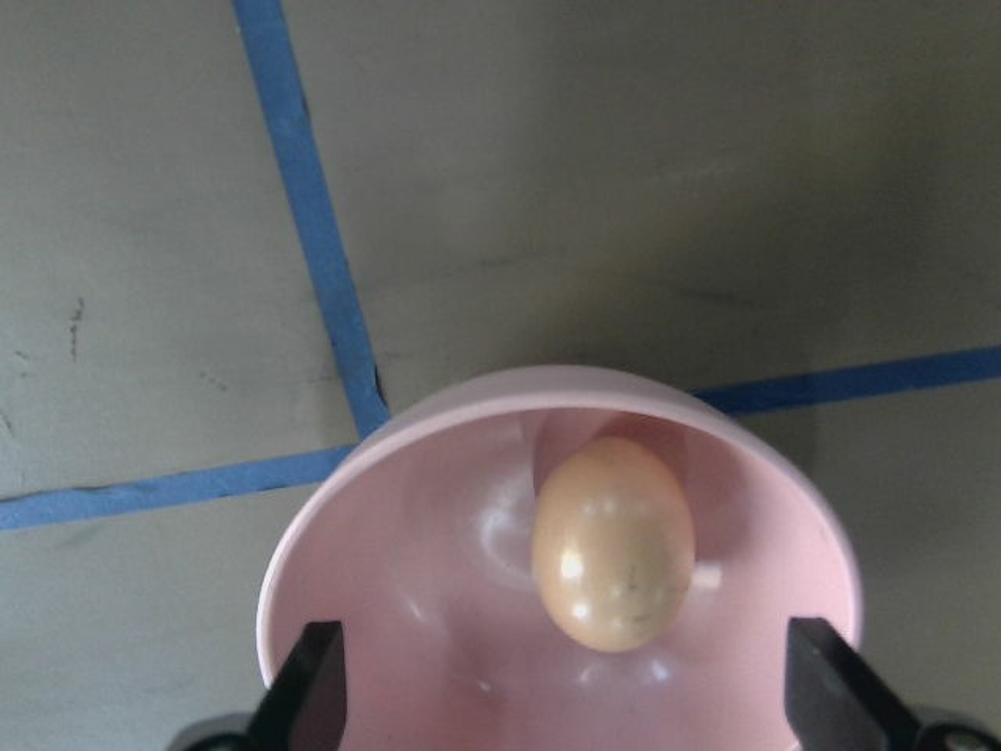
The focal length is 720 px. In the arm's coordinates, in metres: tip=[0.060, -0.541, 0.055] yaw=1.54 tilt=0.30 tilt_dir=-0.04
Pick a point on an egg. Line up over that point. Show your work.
Egg: pixel (613, 532)
Where the gripper would land: (553, 565)
Gap right in the image ~ 0.015 m
Gap up in the image ~ 0.011 m
Image right, in the arm's axes = (cos(yaw), sin(yaw)) = (cos(1.54), sin(1.54)) = (0.031, 1.000)
Image up, in the arm's axes = (-sin(yaw), cos(yaw)) = (-1.000, 0.031)
Move = gap right * image right + gap up * image up = 0.015 * (0.031, 1.000) + 0.011 * (-1.000, 0.031) = (-0.011, 0.015) m
Target = tip + move = (0.060, -0.541) + (-0.011, 0.015) = (0.049, -0.526) m
Length of the move = sqrt((-0.011)**2 + 0.015**2) = 0.019 m
Lined up before moving (within 0.02 m)? 0.019 < 0.02, so yes
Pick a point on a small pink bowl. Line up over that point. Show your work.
Small pink bowl: pixel (409, 548)
Where the gripper would land: (553, 565)
Gap right in the image ~ -0.039 m
Gap up in the image ~ -0.004 m
Image right, in the arm's axes = (cos(yaw), sin(yaw)) = (cos(1.54), sin(1.54)) = (0.031, 1.000)
Image up, in the arm's axes = (-sin(yaw), cos(yaw)) = (-1.000, 0.031)
Move = gap right * image right + gap up * image up = -0.039 * (0.031, 1.000) + (-0.004) * (-1.000, 0.031) = (0.003, -0.039) m
Target = tip + move = (0.060, -0.541) + (0.003, -0.039) = (0.063, -0.580) m
Length of the move = sqrt(0.003**2 + (-0.039)**2) = 0.039 m
Lined up before moving (within 0.02 m)? 0.039 >= 0.02, so no
